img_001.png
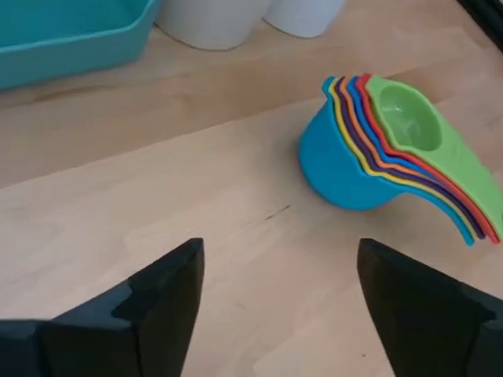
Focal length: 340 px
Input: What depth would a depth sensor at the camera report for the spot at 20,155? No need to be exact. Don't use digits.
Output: Seventeen centimetres.
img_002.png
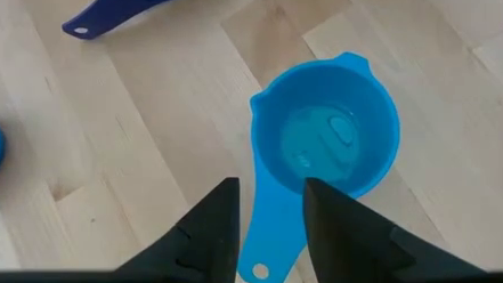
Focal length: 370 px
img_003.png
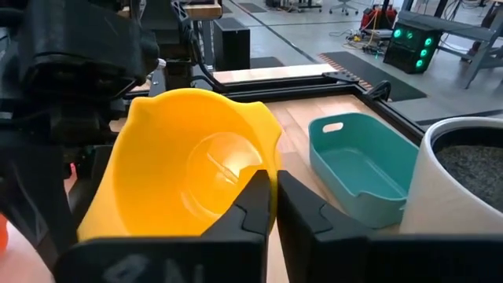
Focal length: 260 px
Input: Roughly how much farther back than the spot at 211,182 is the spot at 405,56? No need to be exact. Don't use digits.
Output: Two hundred eighty-eight centimetres.
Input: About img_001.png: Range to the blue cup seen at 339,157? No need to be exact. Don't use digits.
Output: Twenty-one centimetres.
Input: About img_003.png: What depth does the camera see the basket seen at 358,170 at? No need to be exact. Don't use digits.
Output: Thirty-seven centimetres.
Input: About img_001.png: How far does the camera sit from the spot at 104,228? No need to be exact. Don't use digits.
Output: Seventeen centimetres.
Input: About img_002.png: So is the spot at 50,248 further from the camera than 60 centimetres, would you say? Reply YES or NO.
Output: NO.
